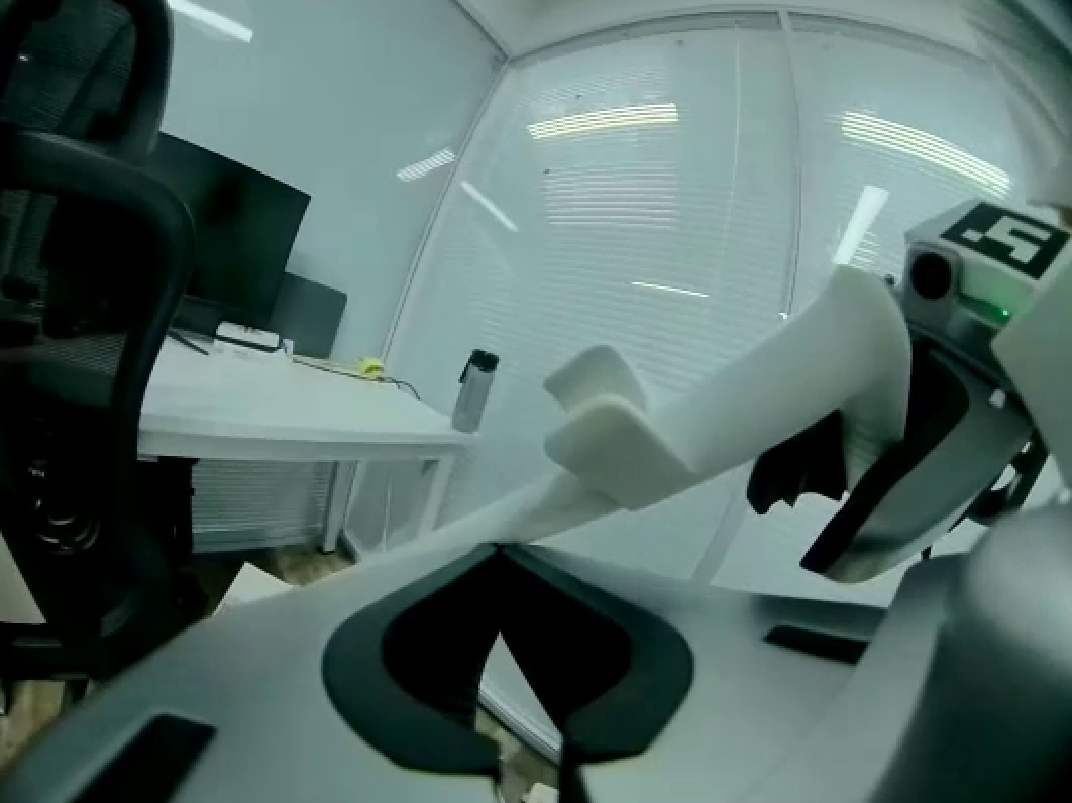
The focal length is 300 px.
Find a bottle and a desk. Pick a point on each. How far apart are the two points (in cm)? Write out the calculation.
Bottle: at (475, 386), depth ≈ 74.3 cm
Desk: at (287, 416), depth ≈ 43.8 cm
Offset in the image plane ≈ 28.9 cm
Depth offset = 74.3 - 43.8 = 30.5 cm
Straight-line distance = sqrt(offset in the image plane^2 + depth offset^2) = sqrt(28.9^2 + 30.5^2) = 42.0 cm
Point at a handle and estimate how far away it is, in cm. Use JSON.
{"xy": [752, 412], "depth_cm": 5.0}
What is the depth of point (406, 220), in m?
1.045
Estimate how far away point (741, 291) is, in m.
0.515
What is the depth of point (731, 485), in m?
0.486
